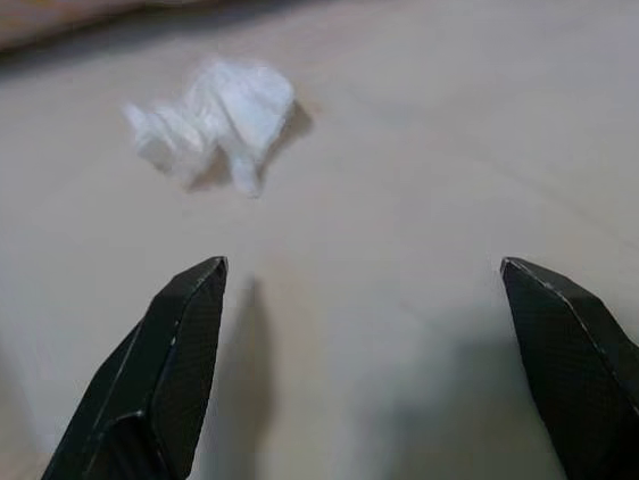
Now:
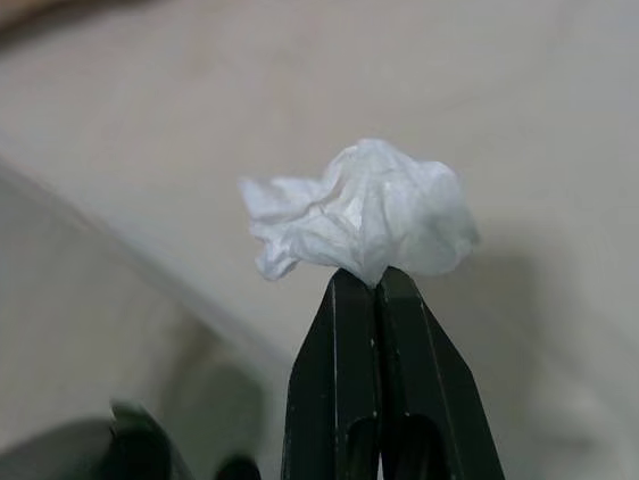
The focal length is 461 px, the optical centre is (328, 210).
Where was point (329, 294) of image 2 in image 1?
on the gripper
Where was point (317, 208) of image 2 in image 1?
moved
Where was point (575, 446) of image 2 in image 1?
out of view
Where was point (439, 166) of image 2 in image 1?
moved
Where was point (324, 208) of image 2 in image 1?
moved
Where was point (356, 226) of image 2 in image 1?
moved
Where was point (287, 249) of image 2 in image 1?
moved
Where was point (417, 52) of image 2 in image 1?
out of view
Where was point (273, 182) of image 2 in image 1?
moved
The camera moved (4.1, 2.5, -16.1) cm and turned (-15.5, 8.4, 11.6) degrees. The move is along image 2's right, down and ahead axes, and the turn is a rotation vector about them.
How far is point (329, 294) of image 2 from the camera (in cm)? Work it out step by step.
In image 1: it moves with the camera, so can't triangulate
Estimated depth ~ 8.8 cm
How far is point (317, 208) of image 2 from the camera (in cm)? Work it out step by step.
In image 1: it moved, so can't triangulate
Estimated depth ~ 11.1 cm
